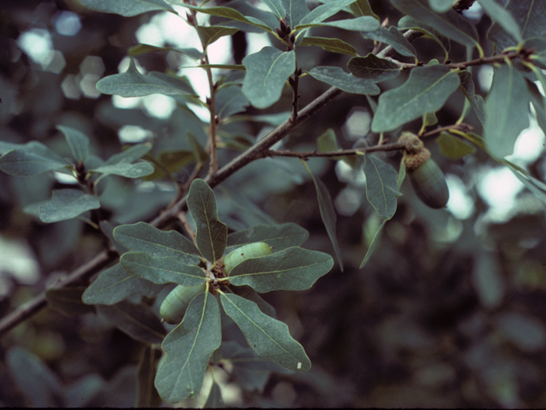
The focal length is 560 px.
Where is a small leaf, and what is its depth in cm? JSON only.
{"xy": [327, 214], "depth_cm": 21.7}
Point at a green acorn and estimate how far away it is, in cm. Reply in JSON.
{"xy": [426, 178], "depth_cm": 21.1}
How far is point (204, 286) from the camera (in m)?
0.185
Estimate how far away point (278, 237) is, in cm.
20.6
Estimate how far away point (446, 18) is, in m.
0.167
